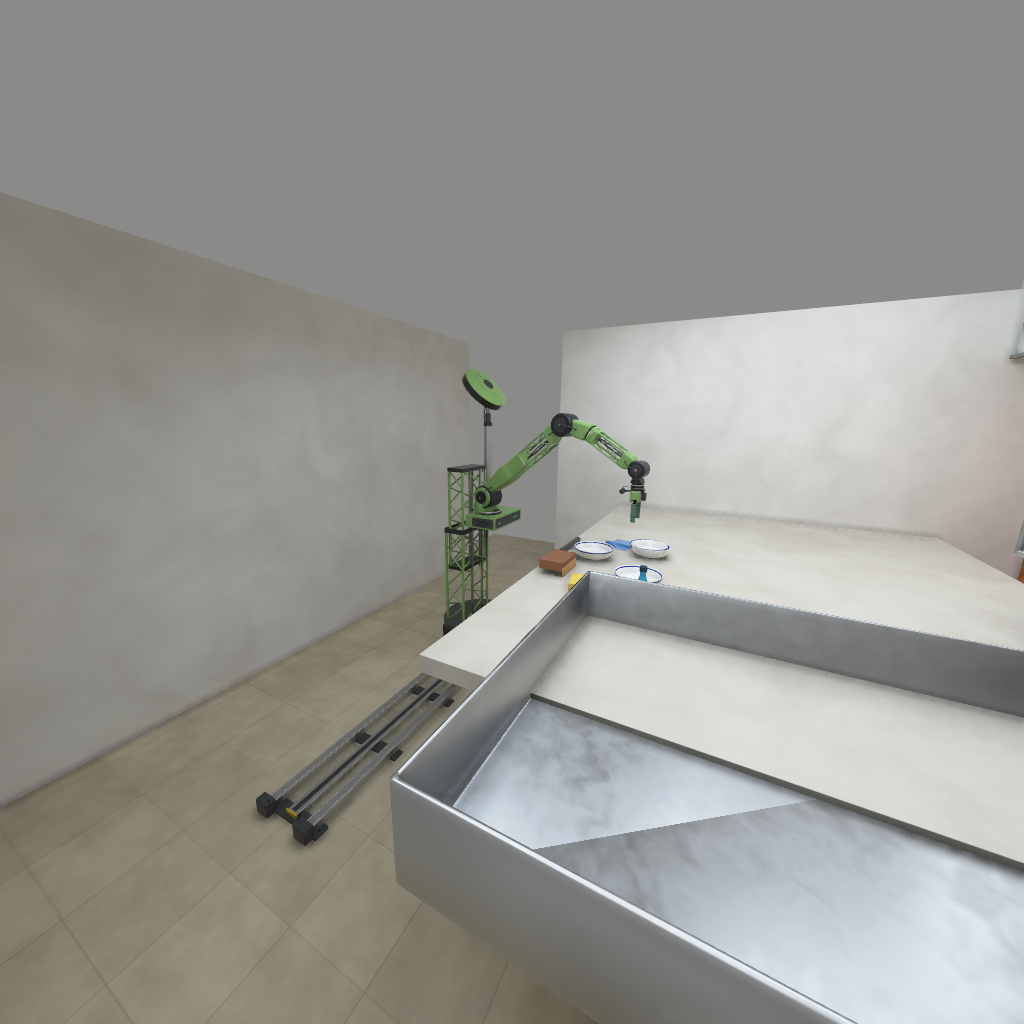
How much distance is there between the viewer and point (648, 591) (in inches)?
53.79

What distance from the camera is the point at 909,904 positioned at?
24.11 inches

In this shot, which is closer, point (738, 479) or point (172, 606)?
point (172, 606)

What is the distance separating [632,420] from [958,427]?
1974 mm

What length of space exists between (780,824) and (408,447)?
326.8 centimetres

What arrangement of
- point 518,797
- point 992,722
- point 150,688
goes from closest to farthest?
point 518,797, point 992,722, point 150,688

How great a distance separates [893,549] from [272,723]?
3.591 meters

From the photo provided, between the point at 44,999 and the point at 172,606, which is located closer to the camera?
the point at 44,999

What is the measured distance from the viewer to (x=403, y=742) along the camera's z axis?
76.88 inches

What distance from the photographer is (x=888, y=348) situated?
2.572m

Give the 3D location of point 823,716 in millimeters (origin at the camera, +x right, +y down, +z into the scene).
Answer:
(761, 499, 986)

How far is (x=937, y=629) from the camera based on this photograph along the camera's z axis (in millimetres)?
1424

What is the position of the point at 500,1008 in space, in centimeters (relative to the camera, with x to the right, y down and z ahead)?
(-3.1, 133.5, 108.6)

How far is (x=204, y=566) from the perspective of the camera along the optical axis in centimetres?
217.4

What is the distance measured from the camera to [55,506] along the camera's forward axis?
1659 millimetres

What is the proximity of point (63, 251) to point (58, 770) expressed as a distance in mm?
2171

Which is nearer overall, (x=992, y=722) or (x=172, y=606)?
(x=992, y=722)

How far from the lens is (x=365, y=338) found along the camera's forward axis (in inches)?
115.92

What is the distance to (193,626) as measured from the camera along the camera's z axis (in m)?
2.159

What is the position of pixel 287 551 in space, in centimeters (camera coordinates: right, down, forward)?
(-144.1, 25.3, 259.0)

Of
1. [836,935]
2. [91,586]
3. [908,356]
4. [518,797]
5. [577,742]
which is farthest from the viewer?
[908,356]

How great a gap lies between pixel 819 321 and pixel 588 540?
2.171 meters

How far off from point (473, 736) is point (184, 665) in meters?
2.166
